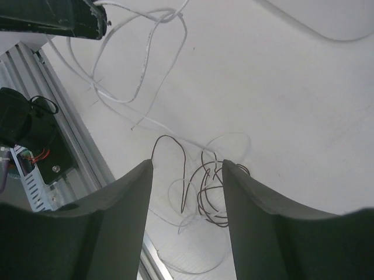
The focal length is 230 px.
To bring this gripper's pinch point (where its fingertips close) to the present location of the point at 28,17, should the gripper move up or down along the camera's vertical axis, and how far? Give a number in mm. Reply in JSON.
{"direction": "up", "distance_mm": 74}

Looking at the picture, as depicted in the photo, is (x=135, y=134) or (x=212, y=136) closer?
(x=212, y=136)

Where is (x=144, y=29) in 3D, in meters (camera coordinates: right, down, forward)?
(-0.095, -0.253, 0.506)

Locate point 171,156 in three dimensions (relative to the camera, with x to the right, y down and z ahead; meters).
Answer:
(-0.028, 0.024, 0.397)

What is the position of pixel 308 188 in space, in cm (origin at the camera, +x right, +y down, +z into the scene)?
(17.9, 6.8, 33.5)

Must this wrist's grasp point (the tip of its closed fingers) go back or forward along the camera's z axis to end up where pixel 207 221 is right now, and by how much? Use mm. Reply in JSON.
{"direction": "forward", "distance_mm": 202}

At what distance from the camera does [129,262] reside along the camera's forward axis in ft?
0.313

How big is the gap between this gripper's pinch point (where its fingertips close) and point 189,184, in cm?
23.2

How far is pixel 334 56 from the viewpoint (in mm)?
391

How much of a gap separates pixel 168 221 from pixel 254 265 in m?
0.301

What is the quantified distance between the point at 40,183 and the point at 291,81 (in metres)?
0.502

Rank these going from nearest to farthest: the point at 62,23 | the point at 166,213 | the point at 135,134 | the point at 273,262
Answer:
the point at 273,262 → the point at 62,23 → the point at 166,213 → the point at 135,134

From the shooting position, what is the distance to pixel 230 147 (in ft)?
1.247

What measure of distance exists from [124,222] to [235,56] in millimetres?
415

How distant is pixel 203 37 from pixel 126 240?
0.456 metres

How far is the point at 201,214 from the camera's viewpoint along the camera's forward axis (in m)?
0.356

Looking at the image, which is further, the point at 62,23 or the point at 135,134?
the point at 135,134

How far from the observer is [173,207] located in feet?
1.212

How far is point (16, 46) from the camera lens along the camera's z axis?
58.2 cm

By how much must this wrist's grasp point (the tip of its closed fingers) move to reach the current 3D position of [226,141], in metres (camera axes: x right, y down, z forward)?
(0.066, -0.020, 0.236)

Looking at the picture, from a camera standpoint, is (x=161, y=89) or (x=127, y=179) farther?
(x=161, y=89)

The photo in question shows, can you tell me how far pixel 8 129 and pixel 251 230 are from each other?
0.402 metres

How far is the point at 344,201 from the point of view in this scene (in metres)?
0.320

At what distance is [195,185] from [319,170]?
7.56 inches

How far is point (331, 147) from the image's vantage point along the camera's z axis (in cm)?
34.6

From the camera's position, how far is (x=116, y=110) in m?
0.453

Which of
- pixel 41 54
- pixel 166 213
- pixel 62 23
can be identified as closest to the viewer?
pixel 62 23
